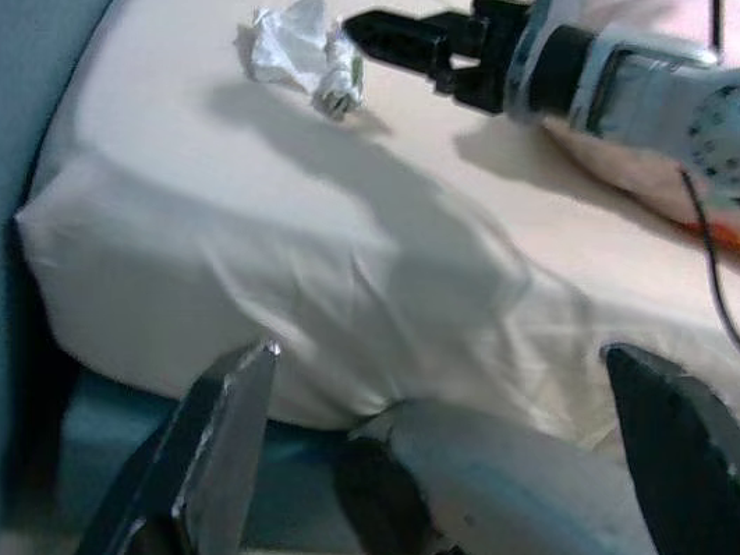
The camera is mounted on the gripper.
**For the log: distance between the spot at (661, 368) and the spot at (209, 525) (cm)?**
7.3

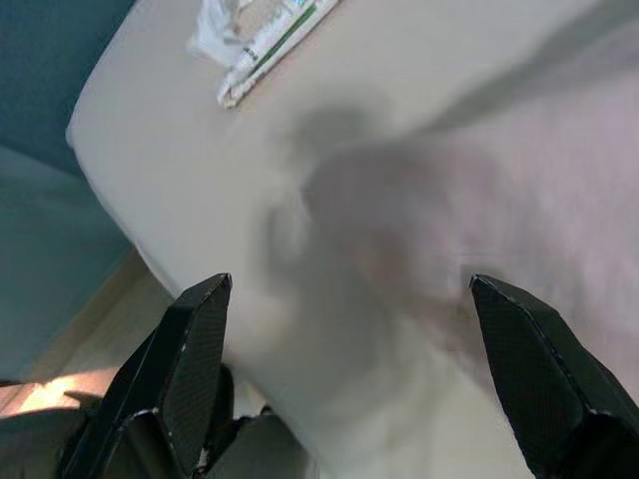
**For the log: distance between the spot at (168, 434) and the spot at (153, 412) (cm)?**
0.6

